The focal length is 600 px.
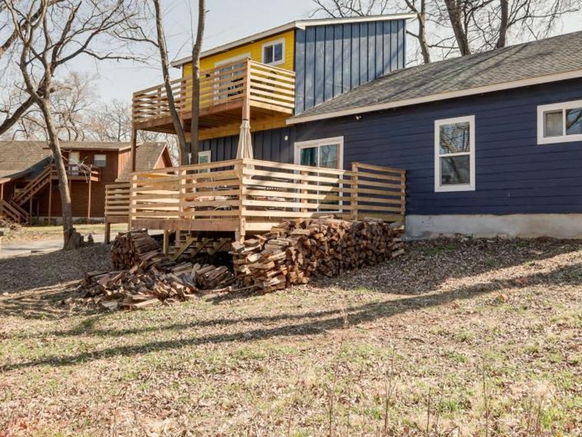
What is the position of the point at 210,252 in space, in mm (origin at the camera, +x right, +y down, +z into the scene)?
(-1654, 670, 13178)

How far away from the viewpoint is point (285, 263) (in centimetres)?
1107

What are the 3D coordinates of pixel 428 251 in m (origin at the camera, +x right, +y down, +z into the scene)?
(3.01, 0.70, 12.99)

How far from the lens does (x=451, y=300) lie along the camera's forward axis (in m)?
8.60

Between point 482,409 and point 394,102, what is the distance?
439 inches

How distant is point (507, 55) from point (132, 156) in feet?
38.4

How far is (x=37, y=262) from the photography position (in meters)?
17.3

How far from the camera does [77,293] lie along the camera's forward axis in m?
11.6

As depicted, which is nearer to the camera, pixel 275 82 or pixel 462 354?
pixel 462 354

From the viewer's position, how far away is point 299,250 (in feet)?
37.1

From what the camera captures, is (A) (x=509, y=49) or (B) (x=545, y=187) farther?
(A) (x=509, y=49)

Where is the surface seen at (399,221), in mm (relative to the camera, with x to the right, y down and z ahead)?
(2689, 50, 14718)

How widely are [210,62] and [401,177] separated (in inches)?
405

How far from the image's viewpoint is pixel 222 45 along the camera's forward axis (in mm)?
21085

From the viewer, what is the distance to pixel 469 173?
44.1 ft

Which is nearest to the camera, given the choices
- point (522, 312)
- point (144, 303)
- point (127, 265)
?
point (522, 312)

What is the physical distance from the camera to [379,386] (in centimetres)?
531

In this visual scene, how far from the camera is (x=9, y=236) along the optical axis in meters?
29.0

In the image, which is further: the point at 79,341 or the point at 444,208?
the point at 444,208

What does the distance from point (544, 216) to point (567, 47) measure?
4.56 m

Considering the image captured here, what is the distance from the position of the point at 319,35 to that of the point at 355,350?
14.3 m

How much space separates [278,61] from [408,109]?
5.80 meters

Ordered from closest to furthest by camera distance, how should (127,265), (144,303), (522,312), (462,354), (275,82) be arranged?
1. (462,354)
2. (522,312)
3. (144,303)
4. (127,265)
5. (275,82)
